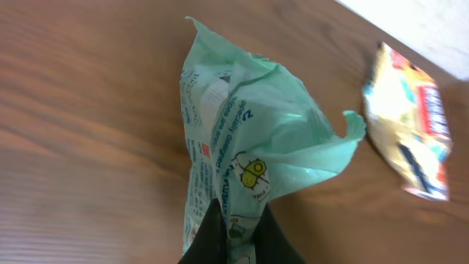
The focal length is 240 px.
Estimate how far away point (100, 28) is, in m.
0.223
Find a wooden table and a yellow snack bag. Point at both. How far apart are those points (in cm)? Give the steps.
Wooden table: at (80, 103), depth: about 20.1 cm
Yellow snack bag: at (410, 125), depth: about 34.2 cm
Offset in the image plane: about 38.9 cm
Depth offset = 34.2 - 20.1 = 14.1 cm
Straight-line distance = sqrt(offset in the image plane^2 + depth offset^2) = sqrt(38.9^2 + 14.1^2) = 41.4 cm
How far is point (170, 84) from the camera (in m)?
0.242
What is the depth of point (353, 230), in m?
0.310
